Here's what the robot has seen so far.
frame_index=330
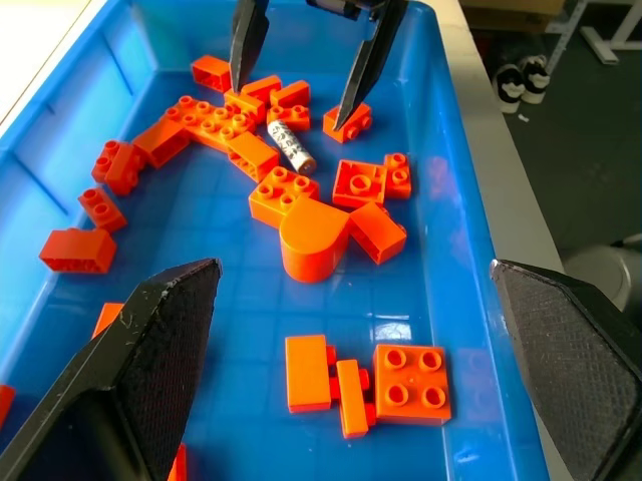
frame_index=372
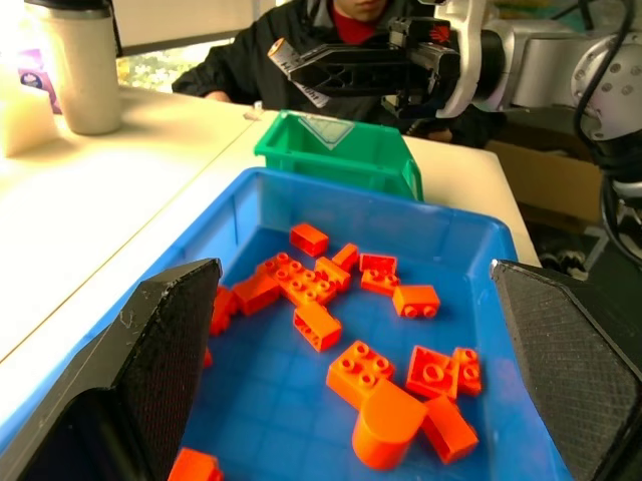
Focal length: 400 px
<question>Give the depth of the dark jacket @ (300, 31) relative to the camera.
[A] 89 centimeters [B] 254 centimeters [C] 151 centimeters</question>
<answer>[A]</answer>
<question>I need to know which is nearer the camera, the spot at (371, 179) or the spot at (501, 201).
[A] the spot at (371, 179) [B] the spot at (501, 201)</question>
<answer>[A]</answer>
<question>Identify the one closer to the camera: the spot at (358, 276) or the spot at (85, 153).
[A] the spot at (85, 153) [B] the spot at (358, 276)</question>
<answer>[B]</answer>
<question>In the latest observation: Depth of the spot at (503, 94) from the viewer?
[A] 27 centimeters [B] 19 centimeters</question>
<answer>[A]</answer>
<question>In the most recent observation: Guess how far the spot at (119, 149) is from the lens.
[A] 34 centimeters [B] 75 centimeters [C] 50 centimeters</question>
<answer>[C]</answer>
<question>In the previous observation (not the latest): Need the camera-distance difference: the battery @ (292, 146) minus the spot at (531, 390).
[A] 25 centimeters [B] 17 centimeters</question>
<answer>[B]</answer>
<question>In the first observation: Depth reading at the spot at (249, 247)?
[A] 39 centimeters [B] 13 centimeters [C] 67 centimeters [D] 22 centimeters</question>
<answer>[D]</answer>
